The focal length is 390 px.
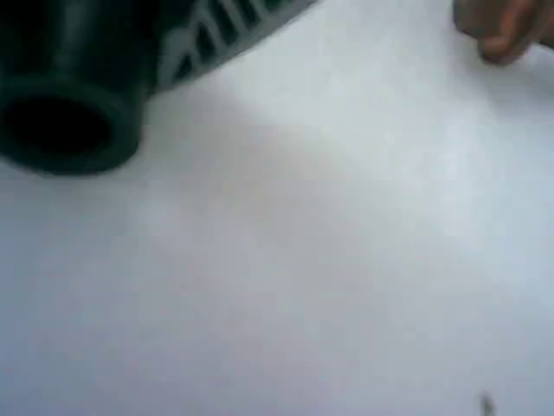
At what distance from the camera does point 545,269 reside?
0.033m

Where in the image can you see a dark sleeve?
[64,122]

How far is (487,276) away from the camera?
3.1 centimetres
